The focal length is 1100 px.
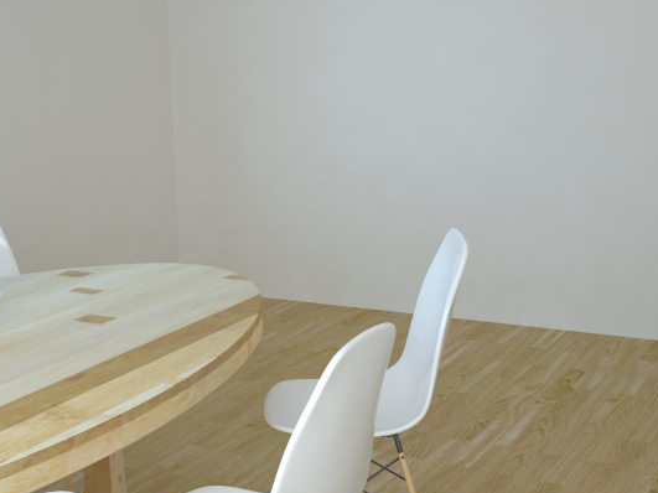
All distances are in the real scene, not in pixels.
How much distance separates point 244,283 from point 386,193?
98.6 inches

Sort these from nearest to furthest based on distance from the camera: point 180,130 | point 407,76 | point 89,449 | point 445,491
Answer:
point 89,449 → point 445,491 → point 407,76 → point 180,130

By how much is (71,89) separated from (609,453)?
2.94 m

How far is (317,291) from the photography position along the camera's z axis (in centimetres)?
571

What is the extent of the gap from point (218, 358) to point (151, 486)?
4.24 ft

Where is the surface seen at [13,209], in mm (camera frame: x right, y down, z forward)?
(-1428, -162, 4862)

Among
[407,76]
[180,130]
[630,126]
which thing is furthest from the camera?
[180,130]

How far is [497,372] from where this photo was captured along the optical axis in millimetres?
4556

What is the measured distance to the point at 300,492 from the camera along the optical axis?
1.82 m

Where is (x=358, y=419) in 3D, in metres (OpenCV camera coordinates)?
(0.05, 0.29, 1.90)

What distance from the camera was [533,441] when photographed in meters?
3.82

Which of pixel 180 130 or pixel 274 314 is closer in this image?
pixel 274 314

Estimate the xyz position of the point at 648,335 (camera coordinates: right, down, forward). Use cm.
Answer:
(139, 38, 498)

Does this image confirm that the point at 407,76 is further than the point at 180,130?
No

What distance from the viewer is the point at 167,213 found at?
19.5 ft

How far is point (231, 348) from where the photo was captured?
241cm

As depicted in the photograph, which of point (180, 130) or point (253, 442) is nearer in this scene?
point (253, 442)

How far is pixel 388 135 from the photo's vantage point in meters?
5.36

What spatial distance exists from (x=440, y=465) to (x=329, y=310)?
201 centimetres

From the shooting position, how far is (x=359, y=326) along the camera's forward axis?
17.3ft

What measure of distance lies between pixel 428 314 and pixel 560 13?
96.6 inches

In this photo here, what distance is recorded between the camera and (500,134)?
5103 mm

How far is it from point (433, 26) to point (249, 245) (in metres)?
1.54
